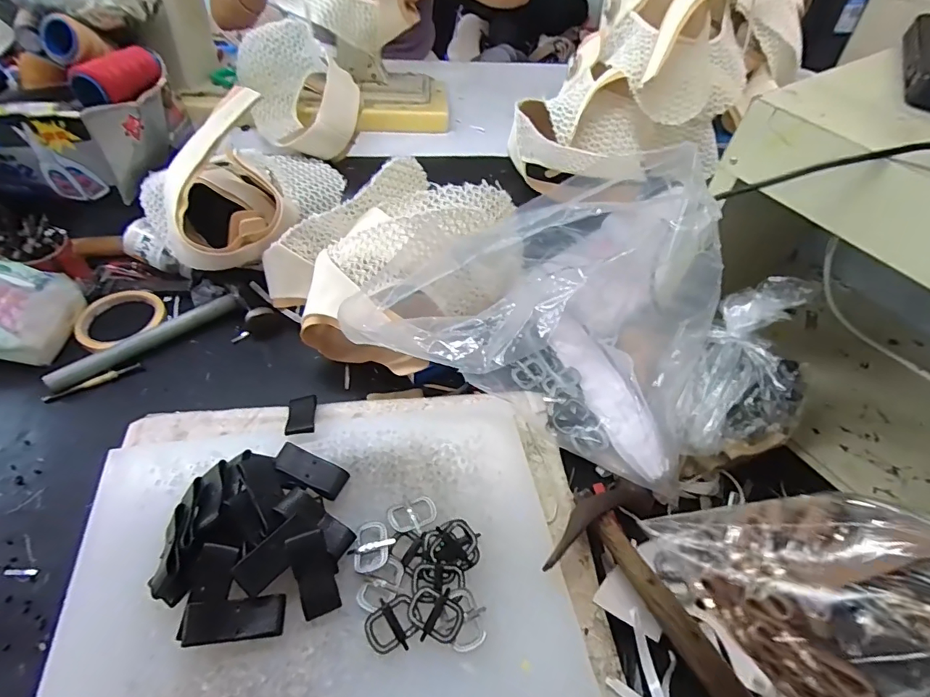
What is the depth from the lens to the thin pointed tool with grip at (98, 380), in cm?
51.6
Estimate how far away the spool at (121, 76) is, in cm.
56.9
